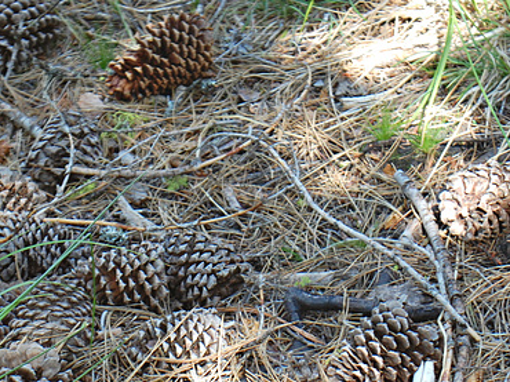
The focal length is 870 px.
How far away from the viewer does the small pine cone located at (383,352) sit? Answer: about 86.7 centimetres
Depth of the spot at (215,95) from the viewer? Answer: about 120.9 centimetres
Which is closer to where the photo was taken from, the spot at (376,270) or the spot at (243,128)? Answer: the spot at (376,270)
